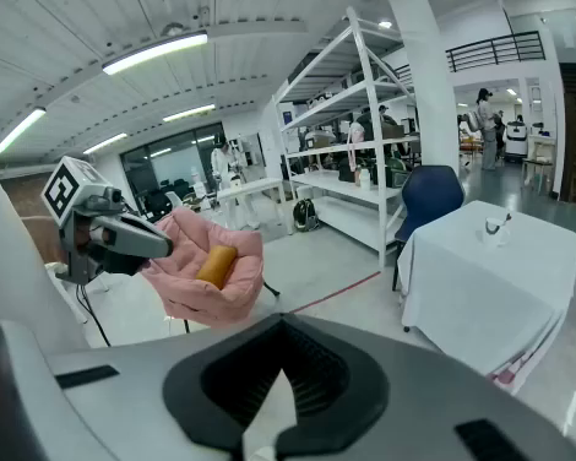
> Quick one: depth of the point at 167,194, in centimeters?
417.1 centimeters
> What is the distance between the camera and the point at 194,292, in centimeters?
81.3 centimeters
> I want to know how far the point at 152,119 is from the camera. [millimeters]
3715 millimeters
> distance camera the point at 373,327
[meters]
1.053 meters
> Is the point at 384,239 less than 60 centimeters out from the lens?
no
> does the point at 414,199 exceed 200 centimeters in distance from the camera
no
